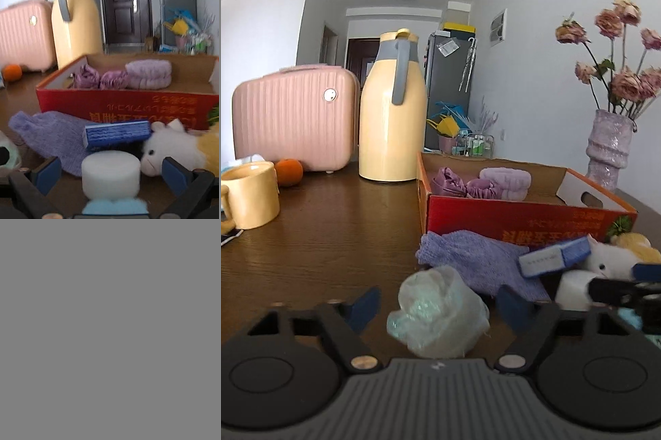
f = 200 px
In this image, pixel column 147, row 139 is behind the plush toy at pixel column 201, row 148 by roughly 47 millimeters.
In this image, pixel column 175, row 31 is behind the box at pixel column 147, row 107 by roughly 2220 millimeters.
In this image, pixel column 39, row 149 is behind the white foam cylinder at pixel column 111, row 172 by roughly 60 millimeters.
